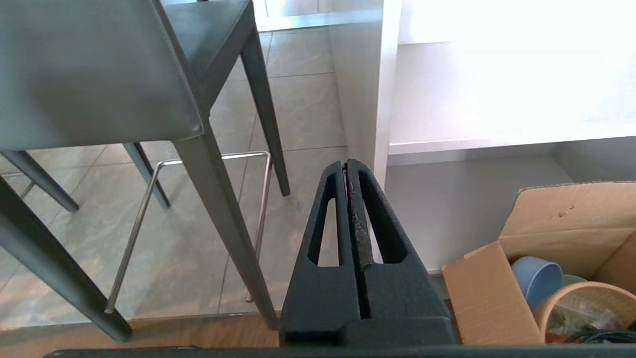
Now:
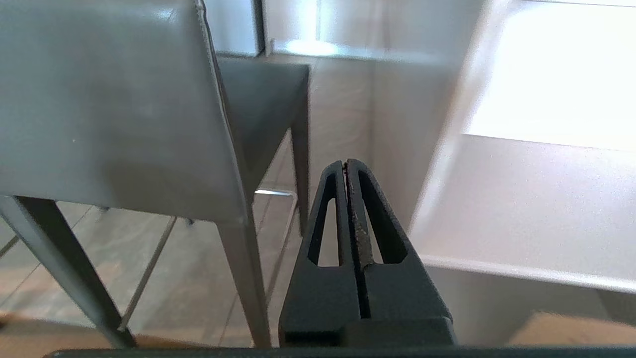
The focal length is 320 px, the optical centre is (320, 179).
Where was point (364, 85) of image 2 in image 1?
[322, 49]
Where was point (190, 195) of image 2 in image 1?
[135, 106]
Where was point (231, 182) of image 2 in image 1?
[174, 78]
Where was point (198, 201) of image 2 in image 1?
[145, 112]
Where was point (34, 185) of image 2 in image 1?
out of view
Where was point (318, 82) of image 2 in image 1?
[275, 55]
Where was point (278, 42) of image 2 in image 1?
hidden
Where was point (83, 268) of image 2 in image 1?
[49, 245]
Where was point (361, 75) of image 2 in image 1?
[318, 41]
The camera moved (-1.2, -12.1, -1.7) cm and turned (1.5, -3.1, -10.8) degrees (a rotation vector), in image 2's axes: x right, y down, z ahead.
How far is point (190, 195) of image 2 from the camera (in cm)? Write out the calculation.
Match in image 1: (135, 106)
Lens distortion: small
Corrected for the turn = (135, 106) rotated by (-1.5, 3.1, 10.8) degrees = (174, 86)
Disparity in y = 86 - 195 = -109 px
Pixels from centre = 86 - 179 = -93 px
Depth = (focal length * move down - pixels from centre * move ahead) / disparity = (320 * (-12.1) - (-93) * (-1.7)) / (-109) = (-3872 - 158.1) / (-109) = -4030.1 / (-109) = 37.0 cm
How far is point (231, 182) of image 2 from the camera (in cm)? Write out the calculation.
Match in image 1: (174, 78)
Lens distortion: small
Corrected for the turn = (174, 78) rotated by (-1.5, 3.1, 10.8) degrees = (215, 66)
Disparity in y = 66 - 182 = -116 px
Pixels from centre = 66 - 179 = -113 px
Depth = (focal length * move down - pixels from centre * move ahead) / disparity = (320 * (-12.1) - (-113) * (-1.7)) / (-116) = (-3872 - 192.1) / (-116) = -4064.1 / (-116) = 35.0 cm
